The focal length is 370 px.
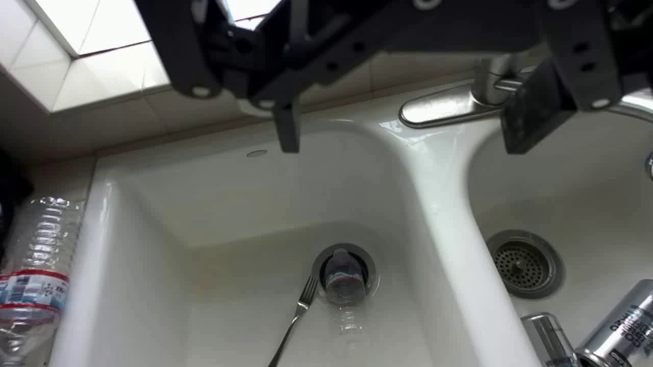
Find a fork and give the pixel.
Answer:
(301,308)

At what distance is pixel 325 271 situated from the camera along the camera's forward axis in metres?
0.458

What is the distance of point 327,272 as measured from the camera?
0.448 meters

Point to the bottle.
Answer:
(36,289)
